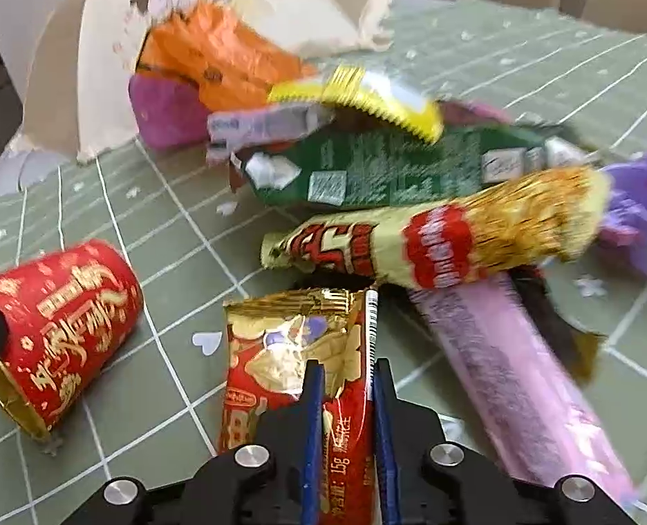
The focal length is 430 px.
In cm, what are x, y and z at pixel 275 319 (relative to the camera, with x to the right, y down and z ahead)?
(-1.6, 1.9, 14.3)

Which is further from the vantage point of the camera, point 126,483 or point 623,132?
point 623,132

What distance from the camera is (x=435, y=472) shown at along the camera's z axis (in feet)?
0.236

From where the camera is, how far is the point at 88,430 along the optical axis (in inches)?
6.68

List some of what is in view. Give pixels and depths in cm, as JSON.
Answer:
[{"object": "red snack wrapper", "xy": [347, 431], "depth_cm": 10.5}]

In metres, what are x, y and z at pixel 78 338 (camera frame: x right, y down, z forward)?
(-0.106, 0.032, 0.160)

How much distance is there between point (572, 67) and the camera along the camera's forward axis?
1.174 feet

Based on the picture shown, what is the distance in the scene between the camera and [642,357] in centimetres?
13.6

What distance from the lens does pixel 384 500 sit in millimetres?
73

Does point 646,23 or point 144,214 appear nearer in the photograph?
point 144,214

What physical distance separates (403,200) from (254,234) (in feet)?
0.320

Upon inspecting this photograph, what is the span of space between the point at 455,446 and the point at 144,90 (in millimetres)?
350

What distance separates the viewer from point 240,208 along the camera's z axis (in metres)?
0.270

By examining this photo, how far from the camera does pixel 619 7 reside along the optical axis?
25.26 inches

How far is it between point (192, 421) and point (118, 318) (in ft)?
0.202

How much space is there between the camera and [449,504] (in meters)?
0.067

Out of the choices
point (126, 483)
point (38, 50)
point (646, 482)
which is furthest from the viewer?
point (38, 50)

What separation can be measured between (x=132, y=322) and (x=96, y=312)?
0.029 m
